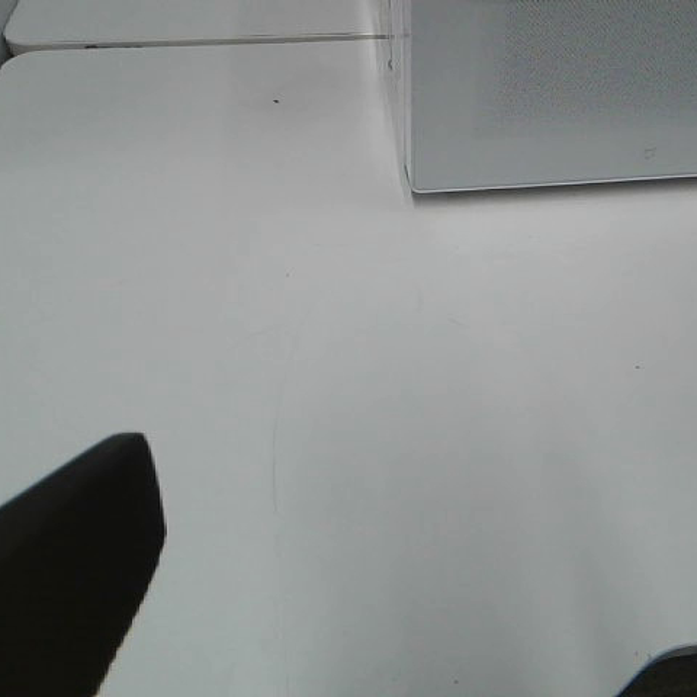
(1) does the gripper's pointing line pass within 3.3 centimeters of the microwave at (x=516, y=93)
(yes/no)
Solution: No.
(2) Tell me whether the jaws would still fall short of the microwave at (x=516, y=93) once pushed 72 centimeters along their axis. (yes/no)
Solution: No.
